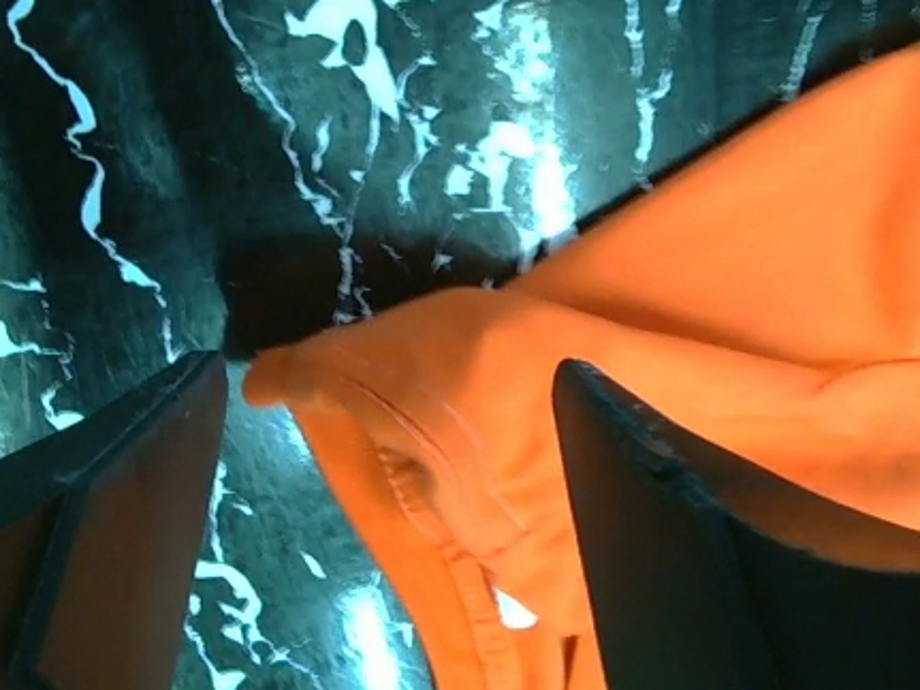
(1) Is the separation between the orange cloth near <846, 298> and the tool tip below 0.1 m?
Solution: no
